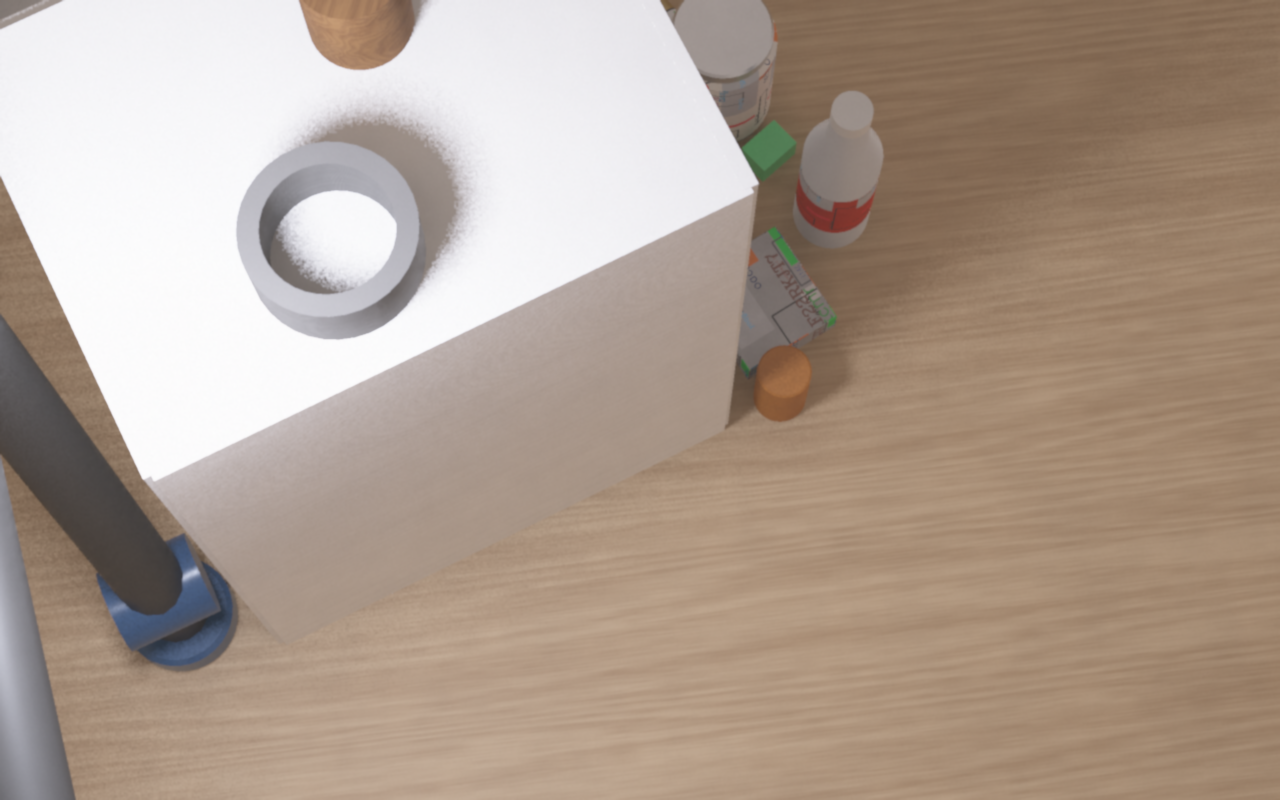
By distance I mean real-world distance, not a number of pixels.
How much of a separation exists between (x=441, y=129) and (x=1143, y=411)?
2.520 feet

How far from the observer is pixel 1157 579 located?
207.2 centimetres

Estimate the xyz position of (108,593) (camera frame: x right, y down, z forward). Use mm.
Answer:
(-380, 138, 1925)

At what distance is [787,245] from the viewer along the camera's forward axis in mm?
2108

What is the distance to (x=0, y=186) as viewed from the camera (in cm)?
215.2

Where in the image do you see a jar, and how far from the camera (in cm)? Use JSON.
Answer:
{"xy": [732, 56], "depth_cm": 202.1}

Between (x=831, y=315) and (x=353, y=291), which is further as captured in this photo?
(x=831, y=315)

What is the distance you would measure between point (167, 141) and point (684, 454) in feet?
2.148

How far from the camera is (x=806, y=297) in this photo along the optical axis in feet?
6.882

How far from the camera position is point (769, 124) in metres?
2.136

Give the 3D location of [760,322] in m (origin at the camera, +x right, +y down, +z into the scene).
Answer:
(0.094, -0.060, 2.093)

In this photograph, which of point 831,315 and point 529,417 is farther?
point 831,315

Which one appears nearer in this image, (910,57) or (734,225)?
(734,225)

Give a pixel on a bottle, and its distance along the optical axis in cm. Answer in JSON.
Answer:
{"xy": [838, 174], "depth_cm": 198.7}

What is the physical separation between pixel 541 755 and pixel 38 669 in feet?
2.292

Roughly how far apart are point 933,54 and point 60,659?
839mm

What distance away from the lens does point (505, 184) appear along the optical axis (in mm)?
1544

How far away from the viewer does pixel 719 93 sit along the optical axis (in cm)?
204.0

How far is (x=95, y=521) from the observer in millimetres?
1736
